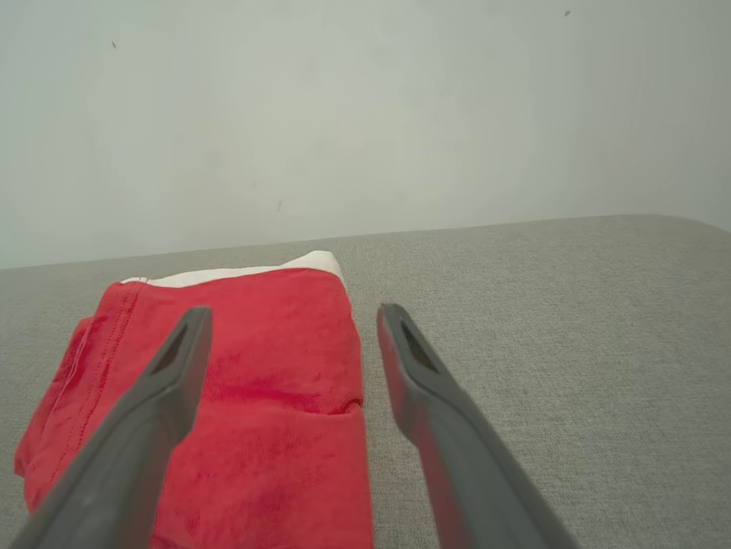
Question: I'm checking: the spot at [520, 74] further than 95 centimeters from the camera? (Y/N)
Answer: N

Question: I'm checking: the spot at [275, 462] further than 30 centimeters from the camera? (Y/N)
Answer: N

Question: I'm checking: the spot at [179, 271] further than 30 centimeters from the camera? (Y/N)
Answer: Y

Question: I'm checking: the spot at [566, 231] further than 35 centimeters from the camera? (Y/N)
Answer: Y

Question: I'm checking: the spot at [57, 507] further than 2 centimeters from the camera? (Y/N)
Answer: Y

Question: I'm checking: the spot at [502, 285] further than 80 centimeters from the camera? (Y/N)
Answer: N

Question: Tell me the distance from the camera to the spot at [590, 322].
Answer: around 30.0 centimeters

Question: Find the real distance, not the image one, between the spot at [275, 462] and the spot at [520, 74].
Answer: around 56.4 centimeters

